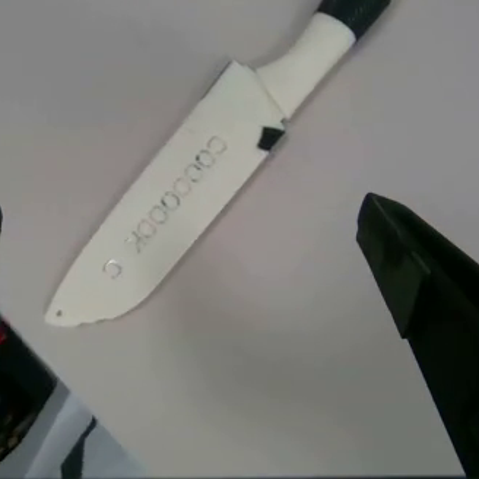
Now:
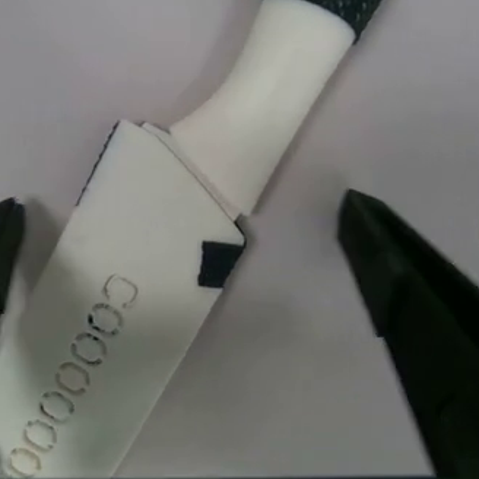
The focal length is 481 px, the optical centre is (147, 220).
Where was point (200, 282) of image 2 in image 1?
[258, 146]
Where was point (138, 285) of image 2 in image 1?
[226, 143]
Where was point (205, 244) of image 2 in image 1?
[264, 128]
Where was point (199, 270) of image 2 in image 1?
[258, 141]
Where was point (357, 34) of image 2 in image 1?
[357, 38]
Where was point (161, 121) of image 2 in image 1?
[252, 65]
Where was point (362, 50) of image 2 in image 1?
[359, 50]
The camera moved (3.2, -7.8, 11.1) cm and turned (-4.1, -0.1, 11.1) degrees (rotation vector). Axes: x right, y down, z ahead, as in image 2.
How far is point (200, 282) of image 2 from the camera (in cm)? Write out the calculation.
Match in image 1: (258, 146)
Lens distortion: small
Without the rotation = (258, 146) rotated by (4.1, 0.1, -11.1) degrees = (241, 90)
Shift in y = 90 - 282 = -192 px
Pixels from centre = 90 - 220 = -130 px
Depth = (focal length × move down - pixels from centre × move ahead) / shift = (481 × (-7.8) - (-130) × 11.1) / (-192) = (-3751.8 - (-1443)) / (-192) = -2308.8 / (-192) = 12.0 cm
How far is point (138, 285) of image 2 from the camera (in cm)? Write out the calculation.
Match in image 1: (226, 143)
Lens distortion: small
Without the rotation = (226, 143) rotated by (4.1, 0.1, -11.1) degrees = (208, 93)
Shift in y = 93 - 285 = -192 px
Pixels from centre = 93 - 220 = -127 px
Depth = (focal length × move down - pixels from centre × move ahead) / shift = (481 × (-7.8) - (-127) × 11.1) / (-192) = (-3751.8 - (-1409.7)) / (-192) = -2342.1 / (-192) = 12.2 cm
